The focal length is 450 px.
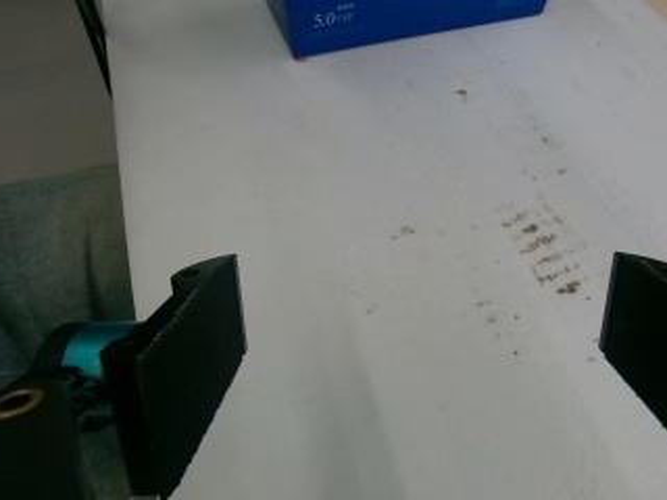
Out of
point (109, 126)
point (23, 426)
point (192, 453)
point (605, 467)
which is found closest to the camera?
point (23, 426)

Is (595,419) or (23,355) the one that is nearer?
(595,419)

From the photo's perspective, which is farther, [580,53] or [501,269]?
[580,53]

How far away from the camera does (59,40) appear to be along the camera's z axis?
1.426 metres

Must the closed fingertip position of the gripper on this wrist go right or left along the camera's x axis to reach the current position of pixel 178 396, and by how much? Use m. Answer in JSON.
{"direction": "left", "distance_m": 0.044}

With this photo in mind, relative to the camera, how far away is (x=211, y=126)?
33.7cm

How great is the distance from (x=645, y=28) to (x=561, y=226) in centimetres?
27.7

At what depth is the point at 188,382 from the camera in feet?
0.256

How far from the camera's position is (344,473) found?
8.26 inches

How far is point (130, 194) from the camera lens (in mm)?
303

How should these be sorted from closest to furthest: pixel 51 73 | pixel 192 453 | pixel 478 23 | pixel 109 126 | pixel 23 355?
1. pixel 192 453
2. pixel 23 355
3. pixel 478 23
4. pixel 109 126
5. pixel 51 73

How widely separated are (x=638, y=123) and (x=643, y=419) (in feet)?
0.769

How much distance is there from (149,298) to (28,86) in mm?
1368

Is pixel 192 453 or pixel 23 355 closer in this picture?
pixel 192 453

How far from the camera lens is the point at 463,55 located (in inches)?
14.95

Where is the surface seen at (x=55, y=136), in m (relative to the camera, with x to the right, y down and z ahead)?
(-0.699, -0.287, 1.206)

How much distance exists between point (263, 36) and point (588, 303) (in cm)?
33.2

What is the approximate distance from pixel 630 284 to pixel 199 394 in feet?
0.280

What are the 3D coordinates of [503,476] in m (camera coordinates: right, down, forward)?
(0.080, 0.107, 0.206)

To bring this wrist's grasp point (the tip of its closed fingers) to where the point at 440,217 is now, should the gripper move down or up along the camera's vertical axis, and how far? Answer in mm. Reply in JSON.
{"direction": "up", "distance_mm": 27}

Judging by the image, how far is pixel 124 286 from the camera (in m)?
0.406

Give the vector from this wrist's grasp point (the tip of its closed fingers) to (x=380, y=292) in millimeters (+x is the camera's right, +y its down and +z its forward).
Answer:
(8, 18, 149)

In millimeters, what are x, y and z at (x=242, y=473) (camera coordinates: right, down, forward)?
(-41, 103, 212)

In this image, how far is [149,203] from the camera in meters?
0.299

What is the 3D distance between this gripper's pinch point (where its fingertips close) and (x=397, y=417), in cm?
13.6

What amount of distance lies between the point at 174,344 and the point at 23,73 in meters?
1.604

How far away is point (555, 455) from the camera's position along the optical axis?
21.0 cm
